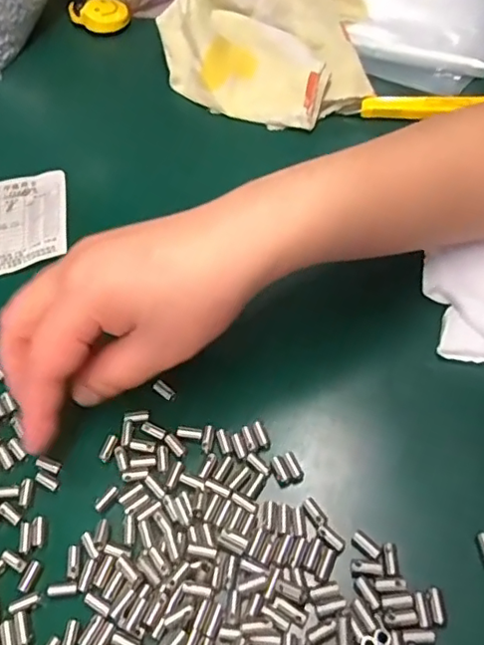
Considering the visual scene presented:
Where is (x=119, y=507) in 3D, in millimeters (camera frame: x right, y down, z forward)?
(-56, 83, 270)

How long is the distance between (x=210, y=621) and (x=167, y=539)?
36 millimetres

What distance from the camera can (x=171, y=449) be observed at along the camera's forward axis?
0.28 m

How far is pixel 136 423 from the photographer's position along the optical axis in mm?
294

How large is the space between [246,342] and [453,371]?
12.3 cm

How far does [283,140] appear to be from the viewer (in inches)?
17.01

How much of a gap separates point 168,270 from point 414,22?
0.37m

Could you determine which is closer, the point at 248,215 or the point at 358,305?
the point at 248,215

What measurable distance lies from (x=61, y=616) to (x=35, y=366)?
10.2 cm

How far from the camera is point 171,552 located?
9.95 inches

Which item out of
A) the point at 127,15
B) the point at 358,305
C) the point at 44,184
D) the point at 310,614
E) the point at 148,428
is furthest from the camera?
the point at 127,15

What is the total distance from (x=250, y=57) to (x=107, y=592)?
37.0 centimetres

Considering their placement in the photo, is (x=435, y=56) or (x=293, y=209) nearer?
(x=293, y=209)

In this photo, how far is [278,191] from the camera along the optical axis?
0.839ft

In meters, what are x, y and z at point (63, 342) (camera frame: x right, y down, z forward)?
(-0.074, 0.008, 0.238)

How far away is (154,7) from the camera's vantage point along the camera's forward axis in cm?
52.8

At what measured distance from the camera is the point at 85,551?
259mm

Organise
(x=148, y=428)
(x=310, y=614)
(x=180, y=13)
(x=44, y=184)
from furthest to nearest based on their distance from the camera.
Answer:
(x=180, y=13)
(x=44, y=184)
(x=148, y=428)
(x=310, y=614)

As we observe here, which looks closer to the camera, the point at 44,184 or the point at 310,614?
the point at 310,614

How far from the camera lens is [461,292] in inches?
12.43

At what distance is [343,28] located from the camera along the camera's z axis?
0.46 metres

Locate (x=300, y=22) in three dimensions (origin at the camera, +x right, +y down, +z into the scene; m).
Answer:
(0.045, -0.232, 0.435)

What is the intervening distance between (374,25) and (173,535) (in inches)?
16.86
